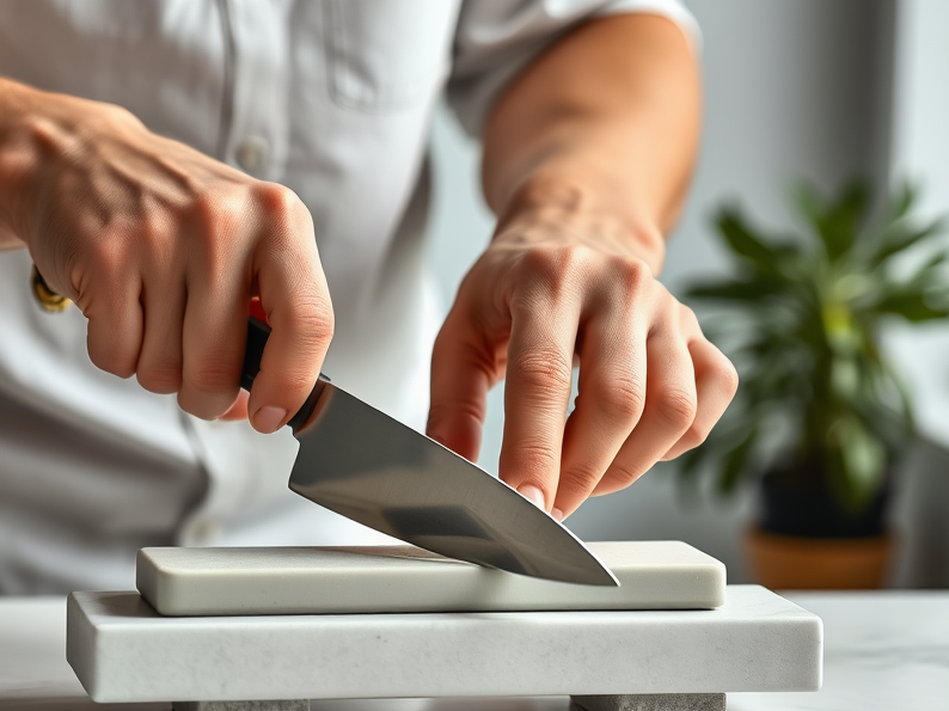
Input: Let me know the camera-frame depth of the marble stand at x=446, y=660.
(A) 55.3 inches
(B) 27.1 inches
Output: B
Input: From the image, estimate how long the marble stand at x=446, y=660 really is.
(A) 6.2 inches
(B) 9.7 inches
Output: B
